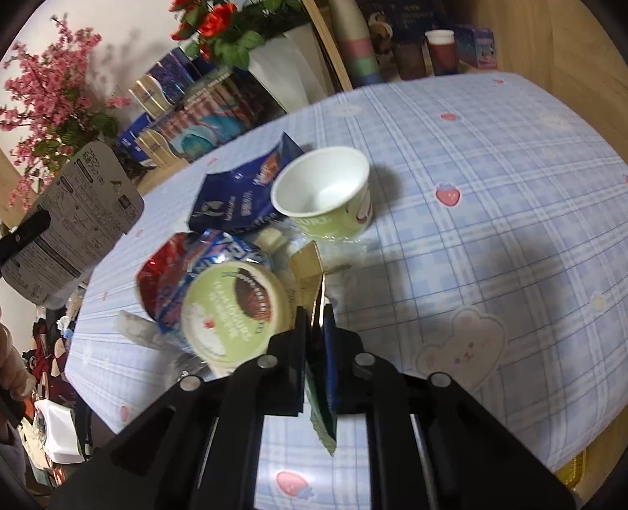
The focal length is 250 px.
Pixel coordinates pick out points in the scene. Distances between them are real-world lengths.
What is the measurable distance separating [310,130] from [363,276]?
28.1 cm

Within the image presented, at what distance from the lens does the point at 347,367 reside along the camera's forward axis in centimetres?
8.0

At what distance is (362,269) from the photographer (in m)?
0.198

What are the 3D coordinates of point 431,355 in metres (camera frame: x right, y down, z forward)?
(0.079, 0.068, 0.141)

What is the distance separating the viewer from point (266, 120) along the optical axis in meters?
0.537

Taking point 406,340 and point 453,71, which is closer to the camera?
point 406,340

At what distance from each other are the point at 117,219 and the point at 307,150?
0.263 meters

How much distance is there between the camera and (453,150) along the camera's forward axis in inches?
9.03

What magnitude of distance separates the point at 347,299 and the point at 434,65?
540 millimetres

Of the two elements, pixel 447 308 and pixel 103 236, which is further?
pixel 103 236

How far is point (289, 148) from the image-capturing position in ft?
0.889

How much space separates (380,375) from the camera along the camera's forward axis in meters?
0.071

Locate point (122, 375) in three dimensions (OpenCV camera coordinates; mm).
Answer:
(-275, 174, 240)

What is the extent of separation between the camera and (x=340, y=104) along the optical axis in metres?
0.385

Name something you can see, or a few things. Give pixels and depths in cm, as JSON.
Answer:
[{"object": "green paper cup", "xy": [324, 196], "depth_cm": 24.4}, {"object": "blue packet", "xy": [237, 196], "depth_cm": 30.0}, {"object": "green round lid", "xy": [237, 313], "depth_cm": 16.7}]

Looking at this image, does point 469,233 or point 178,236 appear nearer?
point 469,233

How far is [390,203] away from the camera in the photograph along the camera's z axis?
0.223 m

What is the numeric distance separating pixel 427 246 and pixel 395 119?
0.730ft
